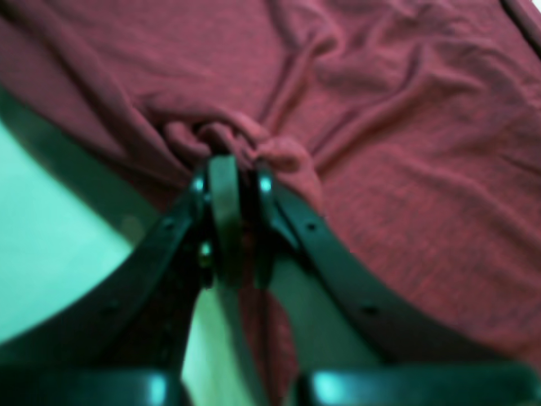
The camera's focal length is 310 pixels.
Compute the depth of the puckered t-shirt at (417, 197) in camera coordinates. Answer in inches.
About 7.5 inches from the camera.
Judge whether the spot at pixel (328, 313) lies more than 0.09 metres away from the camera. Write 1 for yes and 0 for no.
0
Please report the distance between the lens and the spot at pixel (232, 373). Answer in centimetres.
About 15.4 centimetres.
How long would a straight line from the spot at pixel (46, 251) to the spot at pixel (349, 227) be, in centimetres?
17.2 centimetres or so.
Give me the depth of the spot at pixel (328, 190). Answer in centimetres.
Around 18.6 centimetres.
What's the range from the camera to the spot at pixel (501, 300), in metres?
Looks like 0.176 metres.
